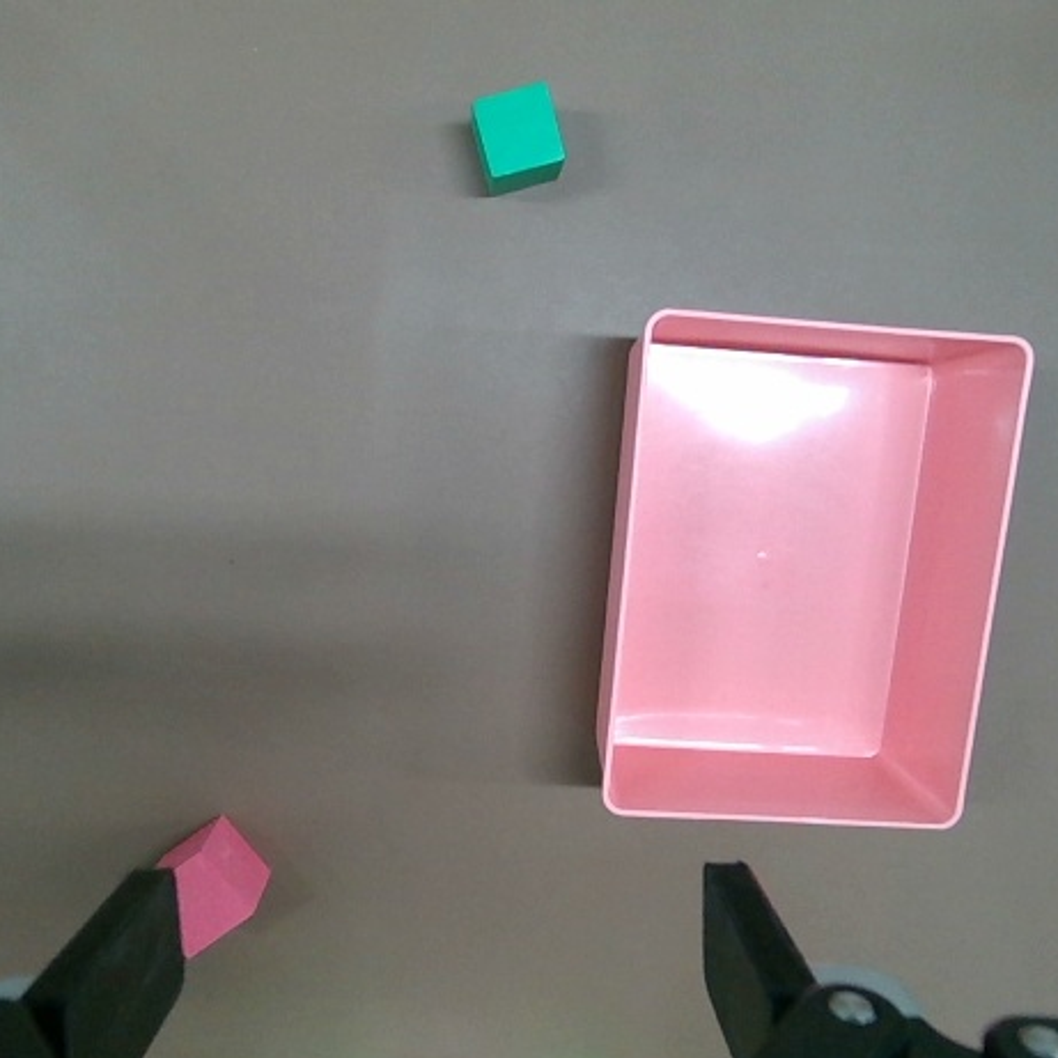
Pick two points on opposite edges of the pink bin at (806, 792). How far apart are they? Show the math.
True span ~ 33.2 cm
Edges: (789, 821), (833, 325)
Span in pixels = sqrt((833 - 789)**2 + (821 - 325)**2) = 498 px
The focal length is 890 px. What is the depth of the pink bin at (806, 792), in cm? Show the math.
Distance from the camera = focal length * true span / span in pixels = 890 * 33.2 / 498 = 59.3 cm
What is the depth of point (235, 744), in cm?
66.7
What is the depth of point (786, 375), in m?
0.634
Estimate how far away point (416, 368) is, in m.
0.626
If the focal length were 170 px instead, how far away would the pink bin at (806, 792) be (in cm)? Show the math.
Distance from the camera = focal length * true span / span in pixels = 170 * 33.2 / 498 = 11.3 cm
